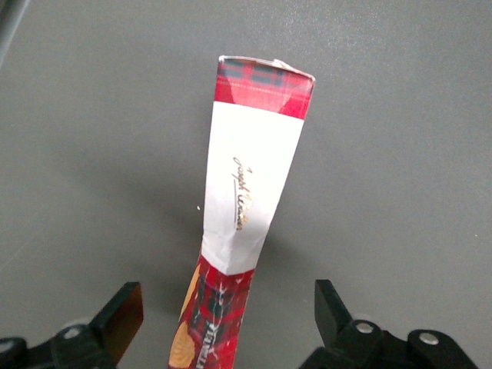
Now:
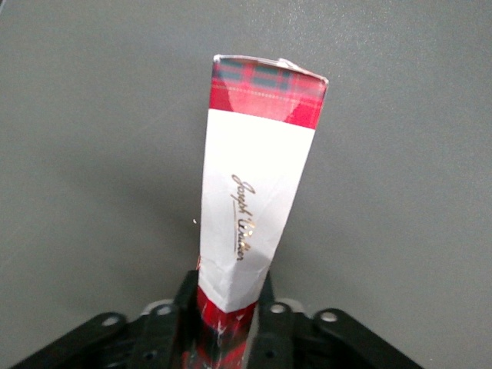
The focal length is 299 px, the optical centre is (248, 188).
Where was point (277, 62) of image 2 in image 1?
[273, 62]
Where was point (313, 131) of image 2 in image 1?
[302, 121]
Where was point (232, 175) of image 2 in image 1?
[233, 158]
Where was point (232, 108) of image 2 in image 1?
[234, 101]
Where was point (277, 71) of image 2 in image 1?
[273, 70]
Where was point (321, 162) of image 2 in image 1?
[315, 153]
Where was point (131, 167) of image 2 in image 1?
[140, 158]
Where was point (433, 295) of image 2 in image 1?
[417, 277]
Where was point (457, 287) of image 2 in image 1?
[438, 269]
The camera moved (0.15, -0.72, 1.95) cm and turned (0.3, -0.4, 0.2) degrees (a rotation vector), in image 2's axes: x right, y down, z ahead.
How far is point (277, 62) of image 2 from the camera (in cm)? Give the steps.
Same point in image 1: (273, 62)
Lens distortion: small
Without the rotation = (273, 62) rotated by (-0.3, 0.4, -0.2) degrees = (275, 64)
Shift in x = 275 - 277 = -2 px, too small to triangulate
Estimated depth ≈ 19.9 cm
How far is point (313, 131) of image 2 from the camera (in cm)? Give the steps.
Same point in image 1: (302, 121)
Lens distortion: small
Without the rotation = (302, 121) rotated by (-0.3, 0.4, -0.2) degrees = (304, 122)
Shift in x = 304 - 313 = -9 px, too small to triangulate
Estimated depth ≈ 11.1 cm
